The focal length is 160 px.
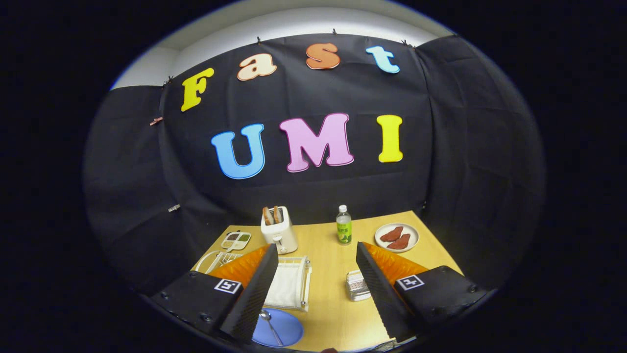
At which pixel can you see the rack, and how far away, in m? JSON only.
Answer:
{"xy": [289, 285], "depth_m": 0.452}

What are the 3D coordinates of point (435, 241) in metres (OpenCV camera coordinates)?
(0.508, 0.291, 0.507)

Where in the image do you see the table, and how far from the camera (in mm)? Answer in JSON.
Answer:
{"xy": [329, 294], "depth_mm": 402}

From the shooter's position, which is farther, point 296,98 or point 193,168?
point 193,168

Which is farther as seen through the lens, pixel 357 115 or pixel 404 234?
pixel 357 115

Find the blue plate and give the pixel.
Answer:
(281, 329)

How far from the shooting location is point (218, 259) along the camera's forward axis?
52.7 cm

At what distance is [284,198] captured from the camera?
2.949ft

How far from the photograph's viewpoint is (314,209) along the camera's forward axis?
91.6cm

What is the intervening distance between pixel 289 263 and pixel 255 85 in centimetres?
103.4

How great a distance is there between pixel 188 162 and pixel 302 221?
89.5 centimetres

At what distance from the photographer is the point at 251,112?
74.6cm

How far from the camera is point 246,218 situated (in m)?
0.961

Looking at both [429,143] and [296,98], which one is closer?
[296,98]

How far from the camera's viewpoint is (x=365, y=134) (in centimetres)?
79.7

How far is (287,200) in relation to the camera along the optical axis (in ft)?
2.959

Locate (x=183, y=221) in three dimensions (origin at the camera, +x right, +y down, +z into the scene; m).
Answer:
(-0.958, 0.315, 0.819)

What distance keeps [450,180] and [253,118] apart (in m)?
1.259

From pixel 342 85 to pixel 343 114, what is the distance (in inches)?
8.08

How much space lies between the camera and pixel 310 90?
721mm
